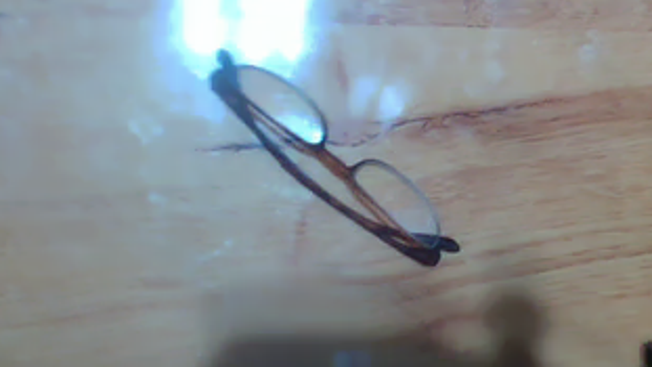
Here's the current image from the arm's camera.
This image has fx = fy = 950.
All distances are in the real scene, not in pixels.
The point at 445,158 and the point at 225,11 sit about five inches from each other.
The camera's distance to the point at 225,11 comes out to seventeen inches.
The point at 642,288 has a depth from the camera of seventeen inches.
The camera sees the point at 124,147 at a depth of seventeen inches.
The depth of the point at 569,363 is seventeen inches.
